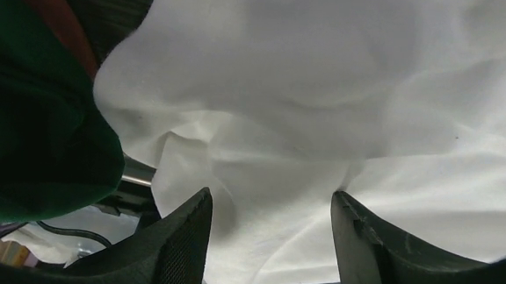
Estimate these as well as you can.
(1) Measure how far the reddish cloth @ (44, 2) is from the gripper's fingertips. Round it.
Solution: About 11 centimetres straight-line.
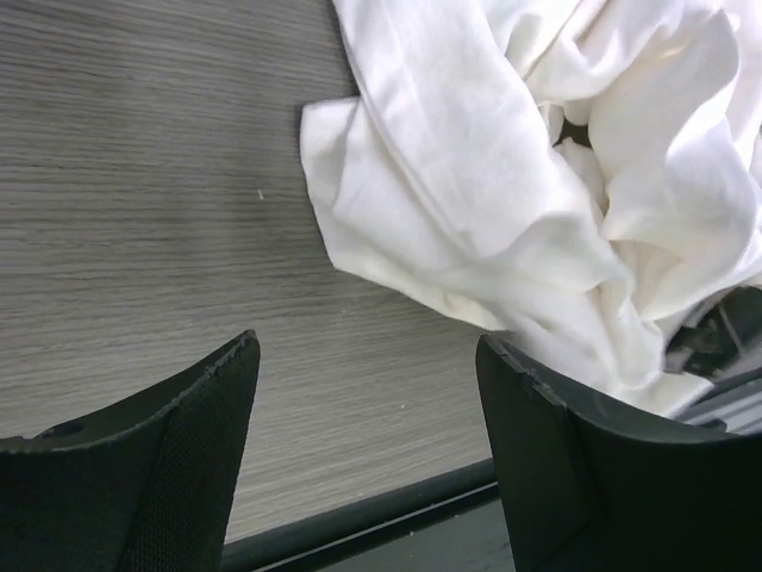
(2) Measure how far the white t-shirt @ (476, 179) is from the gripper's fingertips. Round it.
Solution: About 9 centimetres straight-line.
